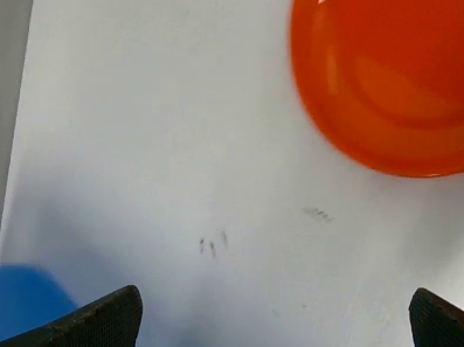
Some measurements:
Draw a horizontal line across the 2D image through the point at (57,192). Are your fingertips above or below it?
Below.
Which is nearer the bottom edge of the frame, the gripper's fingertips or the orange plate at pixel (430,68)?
The gripper's fingertips.
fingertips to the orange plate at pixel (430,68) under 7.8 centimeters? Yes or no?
No.
